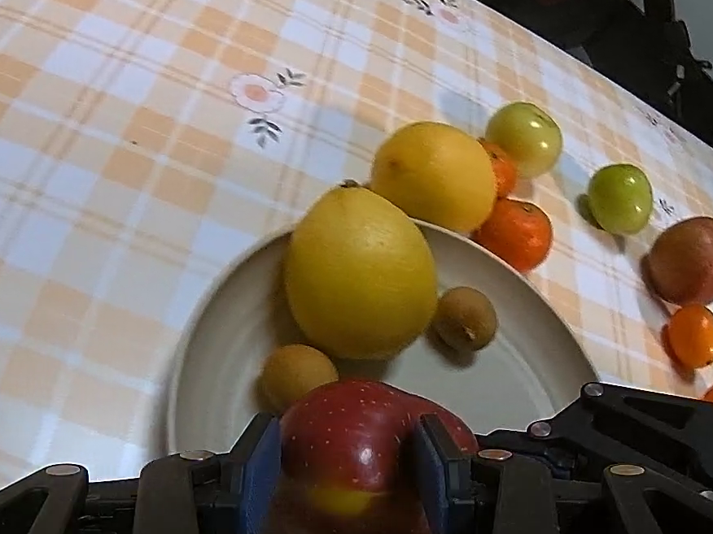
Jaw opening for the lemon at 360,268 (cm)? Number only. 5.8
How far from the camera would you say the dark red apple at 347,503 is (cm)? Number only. 14.3
